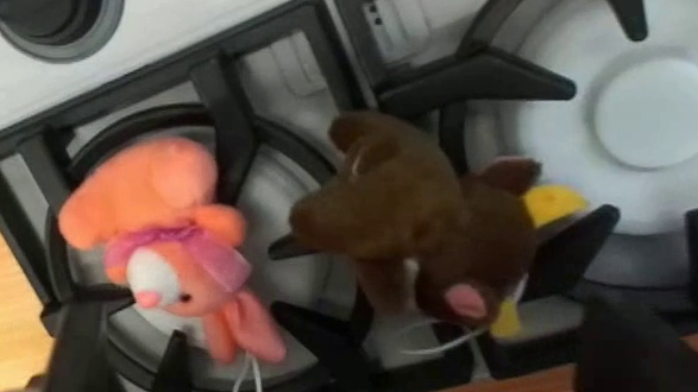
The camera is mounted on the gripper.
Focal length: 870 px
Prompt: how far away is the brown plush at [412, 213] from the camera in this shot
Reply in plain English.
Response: The brown plush at [412, 213] appears at a camera distance of 9 inches.

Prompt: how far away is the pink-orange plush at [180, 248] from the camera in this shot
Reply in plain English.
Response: The pink-orange plush at [180, 248] appears at a camera distance of 10 inches.

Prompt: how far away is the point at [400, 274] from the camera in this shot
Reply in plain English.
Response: The point at [400, 274] appears at a camera distance of 10 inches.

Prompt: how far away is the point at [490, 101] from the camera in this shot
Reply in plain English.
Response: The point at [490, 101] appears at a camera distance of 10 inches.

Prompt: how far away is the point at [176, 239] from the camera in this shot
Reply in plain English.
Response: The point at [176, 239] appears at a camera distance of 10 inches.

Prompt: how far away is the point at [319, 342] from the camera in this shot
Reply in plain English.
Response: The point at [319, 342] appears at a camera distance of 11 inches.

